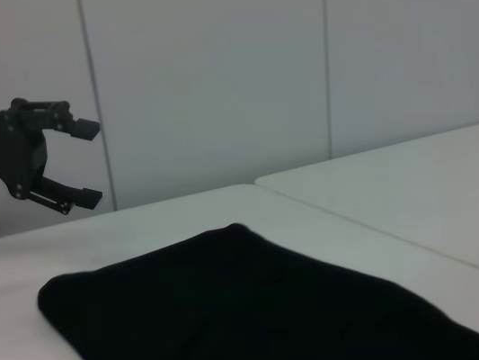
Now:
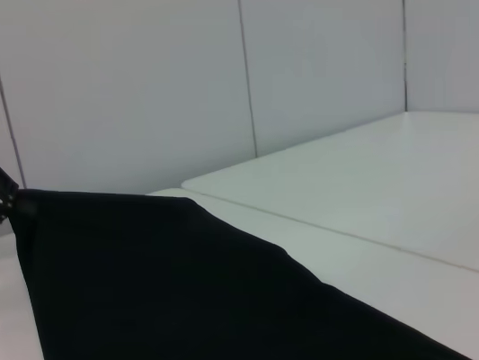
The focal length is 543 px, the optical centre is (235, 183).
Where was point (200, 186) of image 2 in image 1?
[273, 184]
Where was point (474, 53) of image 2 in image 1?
out of view
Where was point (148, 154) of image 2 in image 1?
[225, 149]
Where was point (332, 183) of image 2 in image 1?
[409, 191]
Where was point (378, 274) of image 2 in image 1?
[454, 290]
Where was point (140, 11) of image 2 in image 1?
[228, 10]
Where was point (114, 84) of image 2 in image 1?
[198, 80]
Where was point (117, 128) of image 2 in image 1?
[197, 123]
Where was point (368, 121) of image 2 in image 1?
[449, 128]
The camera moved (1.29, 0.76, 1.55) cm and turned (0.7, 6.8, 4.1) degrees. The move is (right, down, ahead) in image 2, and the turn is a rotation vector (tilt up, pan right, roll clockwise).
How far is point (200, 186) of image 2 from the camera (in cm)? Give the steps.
In image 1: (273, 184)
Lens distortion: small
Corrected for the turn = (273, 184) rotated by (-0.7, -6.8, -4.1) degrees = (209, 190)
Disparity in x = 209 - 200 = 9 px, too small to triangulate
Depth by eye ≈ 82.5 cm
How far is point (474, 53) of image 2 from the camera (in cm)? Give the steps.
In image 1: out of view, so can't triangulate
Depth by eye ≈ 102.4 cm
